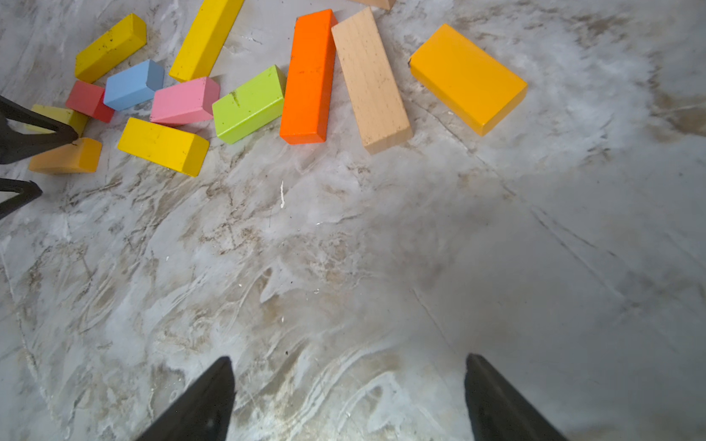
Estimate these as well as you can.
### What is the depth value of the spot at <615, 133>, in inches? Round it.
The camera is 5 inches from the spot at <615, 133>.

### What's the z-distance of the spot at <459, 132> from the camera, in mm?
I'd say 163 millimeters.

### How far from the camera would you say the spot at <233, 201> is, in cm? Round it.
21 centimeters, roughly.

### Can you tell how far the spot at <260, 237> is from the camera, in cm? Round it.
Around 20 centimeters.

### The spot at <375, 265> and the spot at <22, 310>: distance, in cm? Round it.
Around 36 centimeters.

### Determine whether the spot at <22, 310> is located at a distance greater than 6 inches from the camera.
yes

